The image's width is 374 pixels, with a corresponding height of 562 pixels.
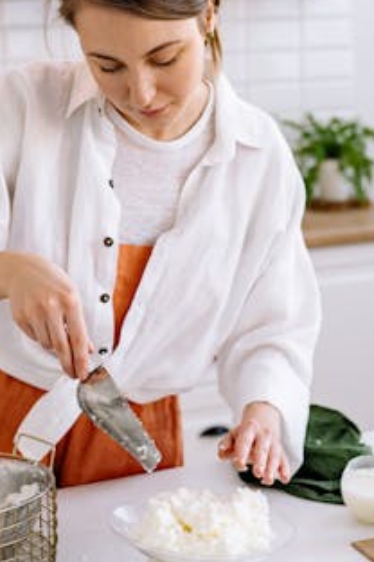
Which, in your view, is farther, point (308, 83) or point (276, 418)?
point (308, 83)

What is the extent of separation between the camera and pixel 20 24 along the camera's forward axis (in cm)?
389

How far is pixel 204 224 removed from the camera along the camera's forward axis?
6.36 feet

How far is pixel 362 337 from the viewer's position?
389 centimetres

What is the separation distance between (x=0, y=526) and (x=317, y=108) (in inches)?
118

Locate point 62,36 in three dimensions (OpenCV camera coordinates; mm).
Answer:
(-386, -752, 3866)

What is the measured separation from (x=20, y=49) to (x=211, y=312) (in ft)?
7.05

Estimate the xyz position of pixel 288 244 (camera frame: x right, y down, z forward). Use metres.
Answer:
(0.16, -0.06, 2.01)

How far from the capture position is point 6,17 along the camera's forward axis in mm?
3864

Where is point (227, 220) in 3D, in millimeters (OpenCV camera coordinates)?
(63, -94, 1964)

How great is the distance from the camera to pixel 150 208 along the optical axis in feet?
6.47

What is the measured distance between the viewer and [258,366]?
193 centimetres

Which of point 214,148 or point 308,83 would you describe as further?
point 308,83

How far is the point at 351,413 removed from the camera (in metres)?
3.92

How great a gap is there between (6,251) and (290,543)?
0.55 metres

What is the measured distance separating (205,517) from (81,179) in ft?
1.94

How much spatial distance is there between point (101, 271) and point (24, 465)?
0.34 metres

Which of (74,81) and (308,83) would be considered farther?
(308,83)

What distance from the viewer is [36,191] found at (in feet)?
6.22

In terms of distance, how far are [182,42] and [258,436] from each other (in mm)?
571

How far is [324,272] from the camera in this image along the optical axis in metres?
3.77
